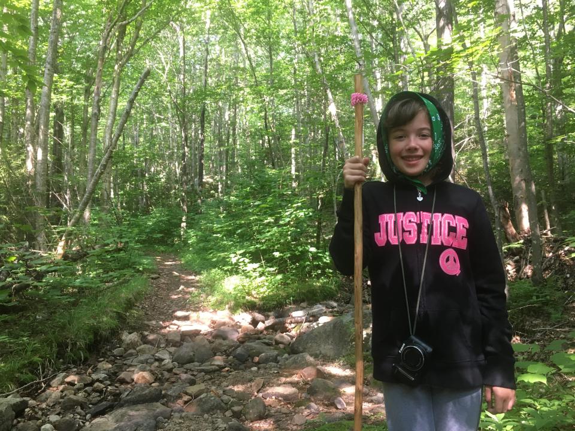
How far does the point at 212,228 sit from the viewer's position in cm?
1254

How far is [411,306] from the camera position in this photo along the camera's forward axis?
4.81 feet

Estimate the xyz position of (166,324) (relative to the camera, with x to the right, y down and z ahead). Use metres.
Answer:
(-2.27, 2.05, 7.06)

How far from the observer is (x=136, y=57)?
16.1 m

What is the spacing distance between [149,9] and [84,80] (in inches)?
260

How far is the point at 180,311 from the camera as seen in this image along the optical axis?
25.5ft

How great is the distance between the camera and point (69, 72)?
1507cm

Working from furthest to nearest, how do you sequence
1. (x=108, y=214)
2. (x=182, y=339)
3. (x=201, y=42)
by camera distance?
1. (x=201, y=42)
2. (x=108, y=214)
3. (x=182, y=339)

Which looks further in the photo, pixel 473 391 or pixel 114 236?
pixel 114 236

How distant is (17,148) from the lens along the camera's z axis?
11.7 m

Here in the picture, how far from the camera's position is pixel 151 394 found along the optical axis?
14.1 ft

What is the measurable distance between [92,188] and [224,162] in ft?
49.0

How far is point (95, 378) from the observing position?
183 inches

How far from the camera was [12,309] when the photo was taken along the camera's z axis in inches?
204

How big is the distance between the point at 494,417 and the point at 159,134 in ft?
105

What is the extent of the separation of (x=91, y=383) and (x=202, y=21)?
19319 millimetres

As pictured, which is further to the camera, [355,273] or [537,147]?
[537,147]

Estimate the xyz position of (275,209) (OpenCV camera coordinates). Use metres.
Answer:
(-0.31, -0.17, 9.88)

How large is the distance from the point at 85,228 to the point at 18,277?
262 centimetres

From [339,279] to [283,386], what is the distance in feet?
15.0

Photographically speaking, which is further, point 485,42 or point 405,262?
point 485,42

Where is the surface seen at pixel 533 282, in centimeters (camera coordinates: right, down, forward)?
(410, 112, 626)

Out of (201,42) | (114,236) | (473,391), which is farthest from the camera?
(201,42)
